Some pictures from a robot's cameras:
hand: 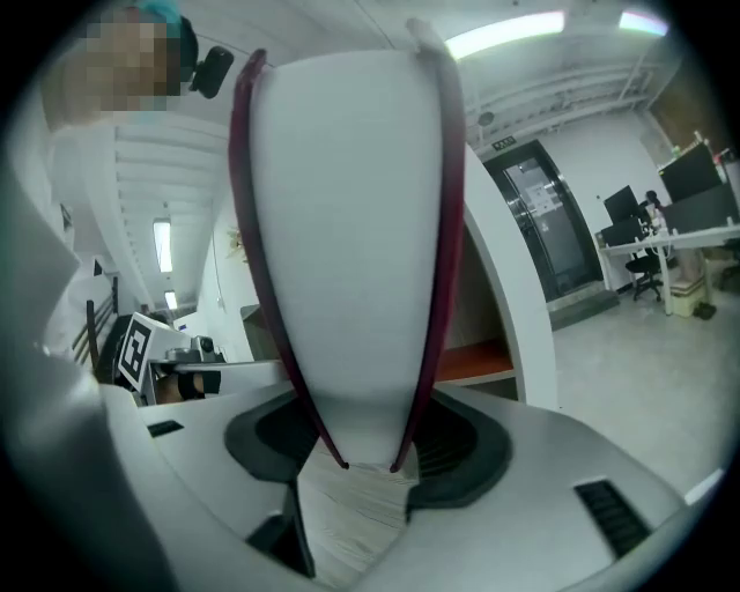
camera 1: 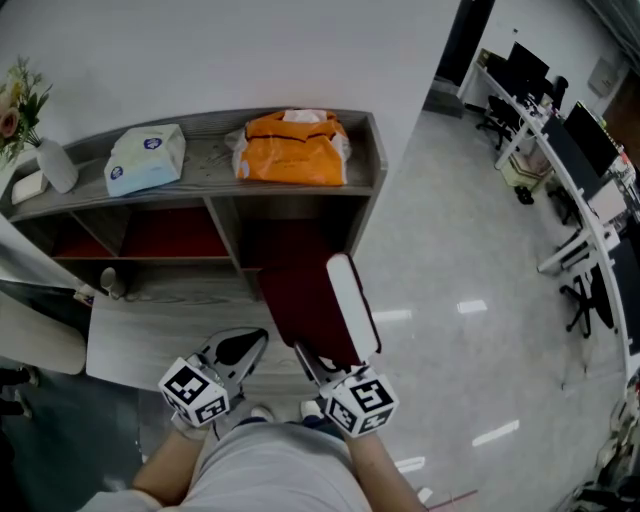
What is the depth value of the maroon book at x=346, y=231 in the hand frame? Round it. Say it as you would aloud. four centimetres
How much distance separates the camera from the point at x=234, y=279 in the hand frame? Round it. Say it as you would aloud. one hundred twelve centimetres
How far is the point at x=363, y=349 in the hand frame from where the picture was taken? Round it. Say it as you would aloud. six centimetres
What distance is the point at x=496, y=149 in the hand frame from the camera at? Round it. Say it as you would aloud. one hundred eighty-eight centimetres
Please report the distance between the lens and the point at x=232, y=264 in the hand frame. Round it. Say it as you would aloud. one hundred eleven centimetres
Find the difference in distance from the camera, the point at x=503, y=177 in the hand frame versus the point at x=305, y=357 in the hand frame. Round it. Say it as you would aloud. two hundred thirty-one centimetres
